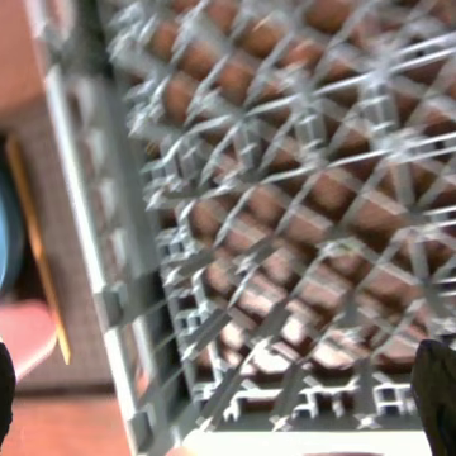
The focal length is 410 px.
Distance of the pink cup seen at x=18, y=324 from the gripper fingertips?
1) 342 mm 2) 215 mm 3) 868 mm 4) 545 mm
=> 1) 342 mm
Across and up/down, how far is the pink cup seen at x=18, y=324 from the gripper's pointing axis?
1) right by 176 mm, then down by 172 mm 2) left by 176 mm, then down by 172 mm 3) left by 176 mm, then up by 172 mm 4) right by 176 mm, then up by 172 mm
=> 2) left by 176 mm, then down by 172 mm
